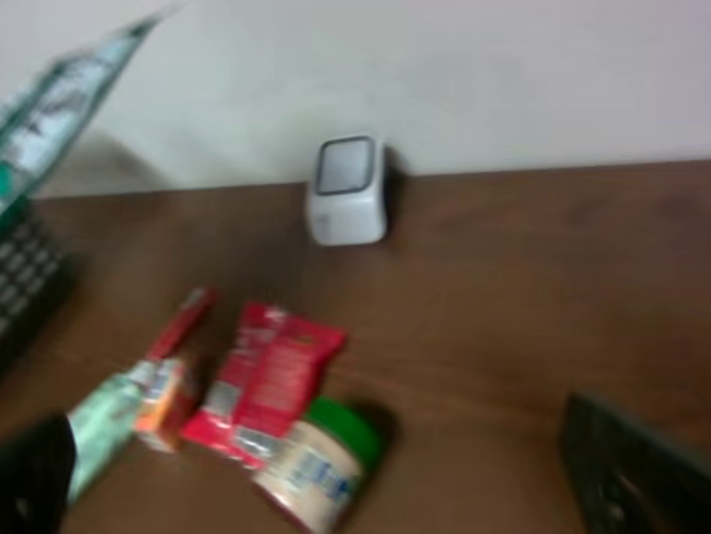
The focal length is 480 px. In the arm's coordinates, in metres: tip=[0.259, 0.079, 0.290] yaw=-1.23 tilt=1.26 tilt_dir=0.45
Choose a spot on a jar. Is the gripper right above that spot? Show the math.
Jar: at (326, 459)
Going straight down, the gripper lands: below the image
Offset right in the image ≈ -0.067 m
Offset up in the image ≈ 0.108 m
Image right, in the arm's axes = (cos(yaw), sin(yaw)) = (cos(-1.23), sin(-1.23)) = (0.334, -0.942)
Image up, in the arm's axes = (-sin(yaw), cos(yaw)) = (0.942, 0.334)
Move = offset right × image right + offset up × image up = -0.067 × (0.334, -0.942) + 0.108 × (0.942, 0.334) = (0.079, 0.099) m
New position = tip + move = (0.259, 0.079) + (0.079, 0.099) = (0.338, 0.178) m
Length of the move = √(0.079² + 0.099²) = 0.127 m
Lined up (within 0.02 m)? 0.127 ≥ 0.02, so no
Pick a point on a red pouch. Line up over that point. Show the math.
Red pouch: at (305, 343)
Going straight down, the gripper lands: below the image
Offset right in the image ≈ -0.094 m
Offset up in the image ≈ 0.242 m
Image right, in the arm's axes = (cos(yaw), sin(yaw)) = (cos(-1.23), sin(-1.23)) = (0.334, -0.942)
Image up, in the arm's axes = (-sin(yaw), cos(yaw)) = (0.942, 0.334)
Move = offset right × image right + offset up × image up = -0.094 × (0.334, -0.942) + 0.242 × (0.942, 0.334) = (0.197, 0.169) m
New position = tip + move = (0.259, 0.079) + (0.197, 0.169) = (0.456, 0.248) m
Length of the move = √(0.197² + 0.169²) = 0.260 m
Already lined up (within 0.02 m)? 0.260 ≥ 0.02, so no
